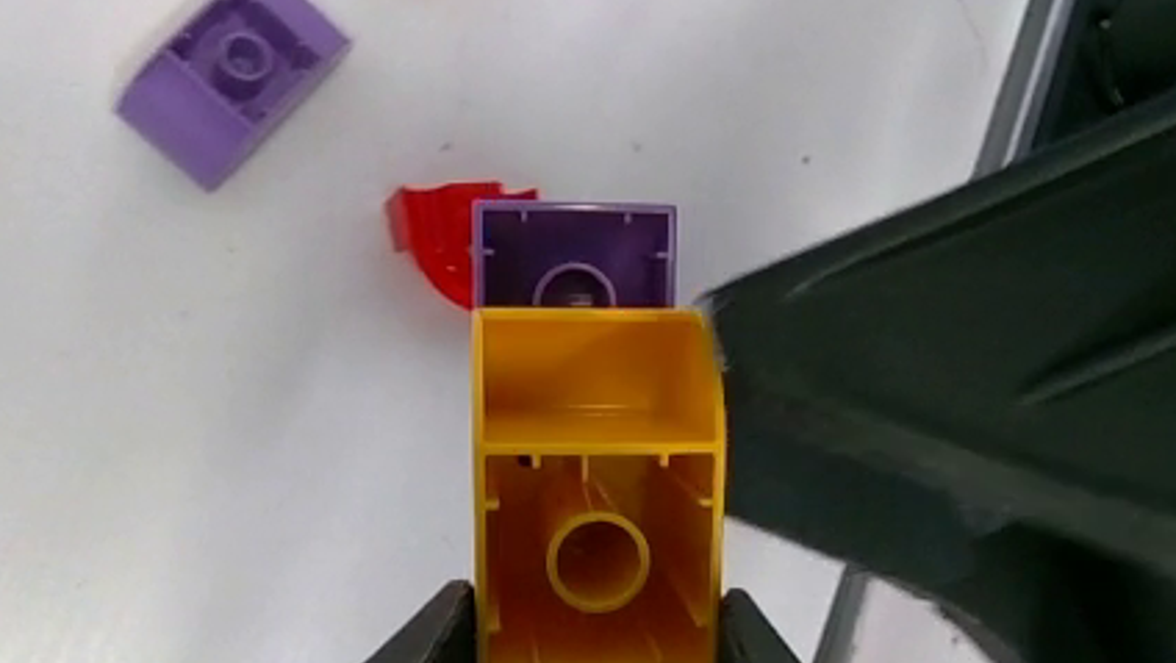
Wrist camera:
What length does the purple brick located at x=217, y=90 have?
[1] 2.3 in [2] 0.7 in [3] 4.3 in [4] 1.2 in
1
